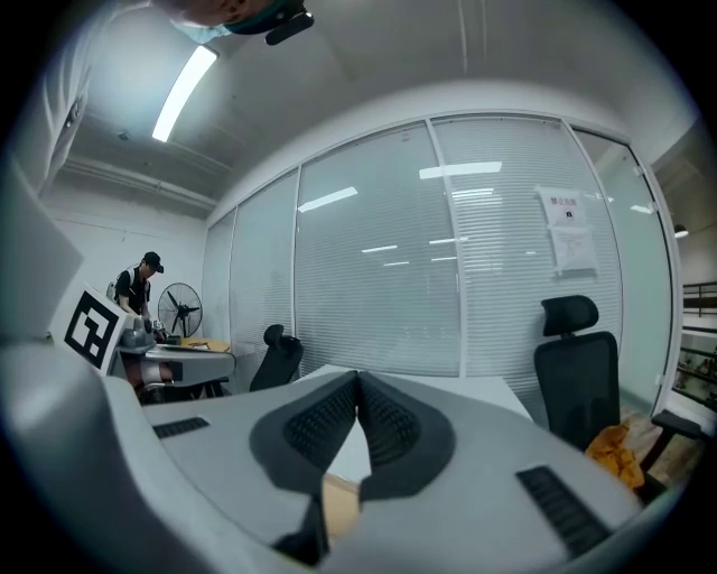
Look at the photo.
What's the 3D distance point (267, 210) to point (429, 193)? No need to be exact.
141 centimetres

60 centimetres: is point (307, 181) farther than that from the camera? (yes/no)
Yes

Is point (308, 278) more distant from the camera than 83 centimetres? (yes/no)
Yes

